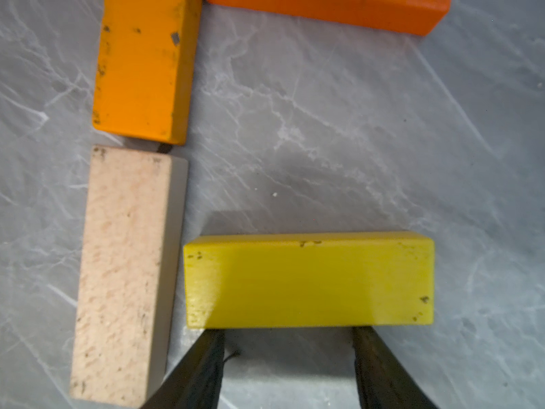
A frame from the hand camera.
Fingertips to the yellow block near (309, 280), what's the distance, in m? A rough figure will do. roughly 0.03 meters
